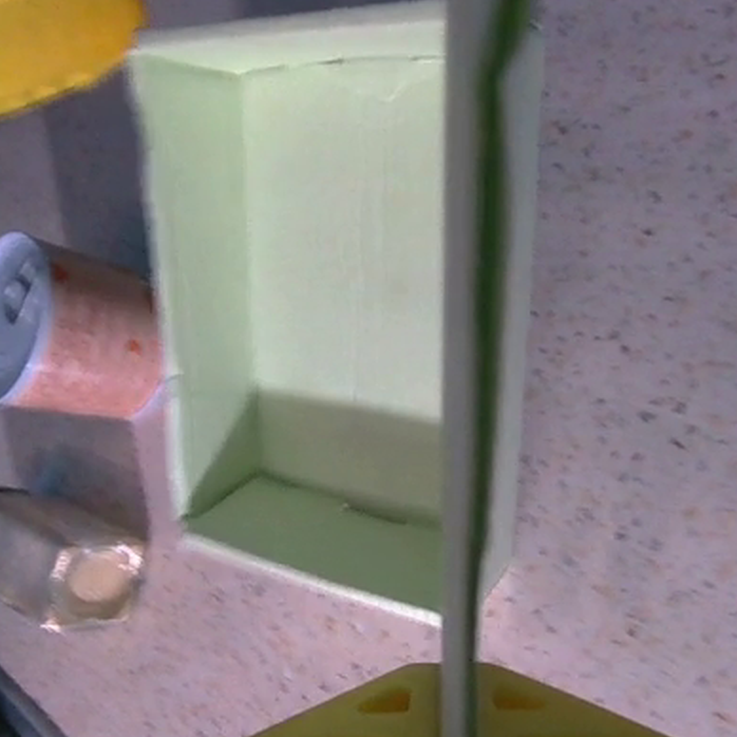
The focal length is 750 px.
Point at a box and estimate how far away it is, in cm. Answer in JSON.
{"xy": [297, 154], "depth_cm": 22.0}
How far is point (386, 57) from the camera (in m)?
0.199
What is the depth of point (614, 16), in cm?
23.2
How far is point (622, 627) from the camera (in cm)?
21.0
